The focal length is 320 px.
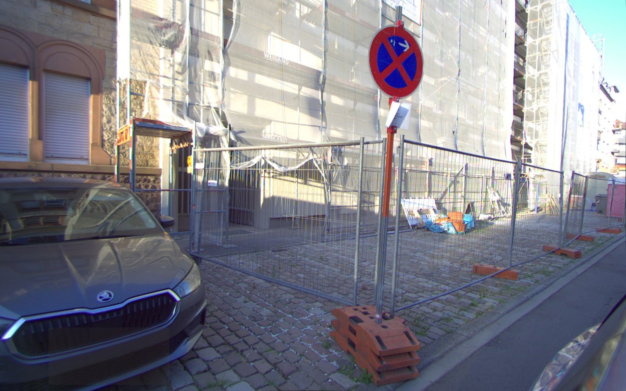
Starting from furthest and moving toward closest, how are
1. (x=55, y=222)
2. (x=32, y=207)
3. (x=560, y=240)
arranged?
1. (x=560, y=240)
2. (x=55, y=222)
3. (x=32, y=207)

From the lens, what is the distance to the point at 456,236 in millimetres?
9558

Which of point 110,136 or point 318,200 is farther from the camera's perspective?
point 318,200

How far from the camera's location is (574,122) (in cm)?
2820

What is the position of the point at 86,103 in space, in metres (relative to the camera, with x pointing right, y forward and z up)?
(-4.88, 7.10, 1.86)

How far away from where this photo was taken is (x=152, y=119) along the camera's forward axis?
6.41 m

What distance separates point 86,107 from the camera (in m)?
7.07

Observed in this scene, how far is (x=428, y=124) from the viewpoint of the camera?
50.6ft

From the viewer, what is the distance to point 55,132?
6764mm

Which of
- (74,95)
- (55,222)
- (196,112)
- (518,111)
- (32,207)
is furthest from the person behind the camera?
(518,111)

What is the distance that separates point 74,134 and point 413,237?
867 cm

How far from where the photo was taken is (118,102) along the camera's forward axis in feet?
22.7

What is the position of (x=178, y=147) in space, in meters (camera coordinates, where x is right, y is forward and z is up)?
(-3.55, 8.82, 1.16)

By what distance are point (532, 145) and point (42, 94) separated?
28.2 m

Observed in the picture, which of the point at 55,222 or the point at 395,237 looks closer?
the point at 55,222

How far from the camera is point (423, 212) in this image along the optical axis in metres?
11.6

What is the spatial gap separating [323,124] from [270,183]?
2369mm

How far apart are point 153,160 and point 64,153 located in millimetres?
1715

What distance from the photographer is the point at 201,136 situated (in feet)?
21.8

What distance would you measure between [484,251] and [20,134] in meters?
10.2

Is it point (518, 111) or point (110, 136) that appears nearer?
point (110, 136)

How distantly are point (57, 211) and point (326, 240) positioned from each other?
17.9 ft

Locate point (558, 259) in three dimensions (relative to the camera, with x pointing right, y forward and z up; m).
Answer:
(5.55, 7.19, -1.44)
